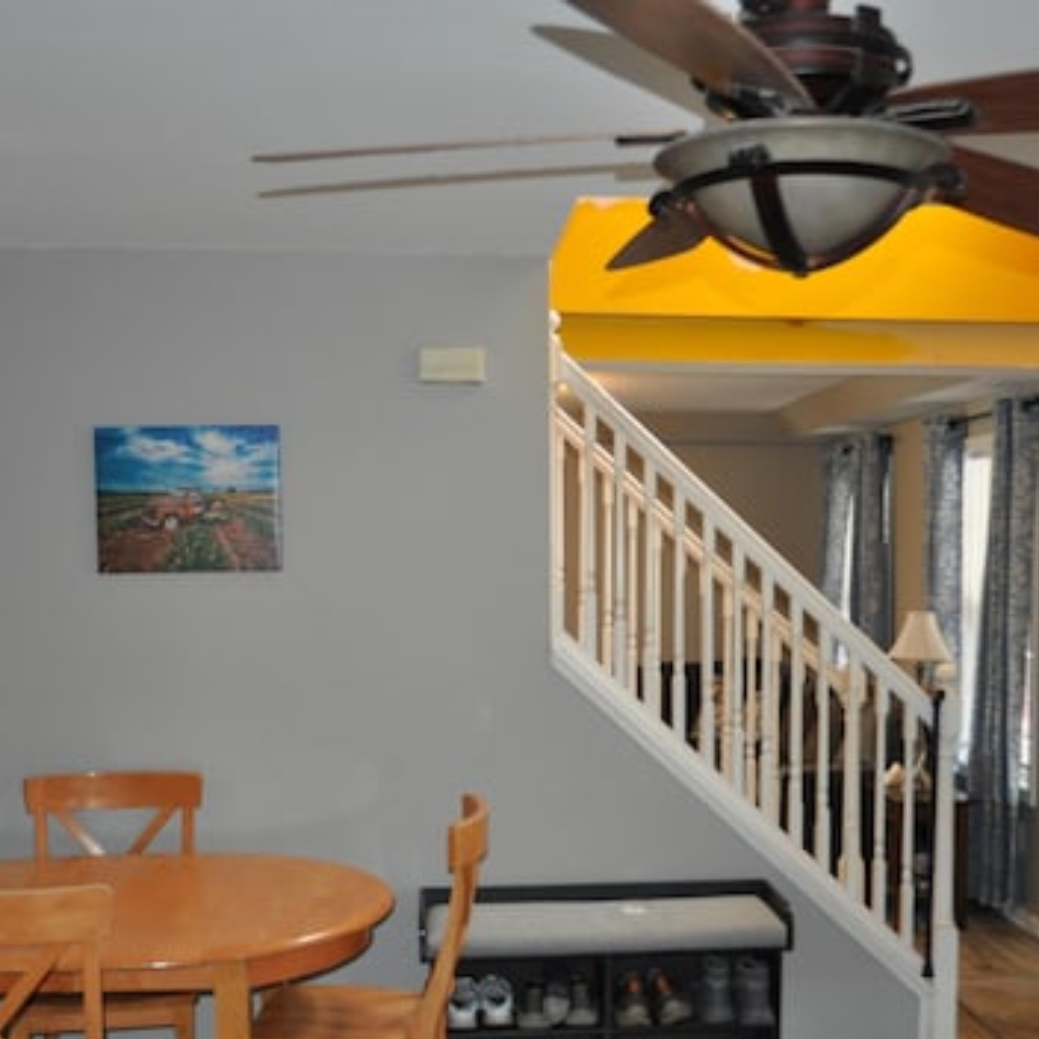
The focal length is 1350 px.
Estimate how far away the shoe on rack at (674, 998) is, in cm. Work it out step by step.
Endpoints: (660, 968), (667, 1026)
Real size ~ 16.4 cm
Size in the image = sqrt((667 - 660)**2 + (1026 - 968)**2) = 58 px
Distance = focal length * real size / size in the image = 1350 * 16.4 / 58 = 381.7 cm
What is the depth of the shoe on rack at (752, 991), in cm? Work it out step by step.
Endpoints: (751, 956), (757, 1026)
Real size ~ 19.9 cm
Size in the image = sqrt((757 - 751)**2 + (1026 - 956)**2) = 70 px
Distance = focal length * real size / size in the image = 1350 * 19.9 / 70 = 383.8 cm
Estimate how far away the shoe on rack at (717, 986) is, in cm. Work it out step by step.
Endpoints: (715, 956), (715, 1024)
Real size ~ 19.3 cm
Size in the image = 1024 - 956 = 68 px
Distance = focal length * real size / size in the image = 1350 * 19.3 / 68 = 383.2 cm
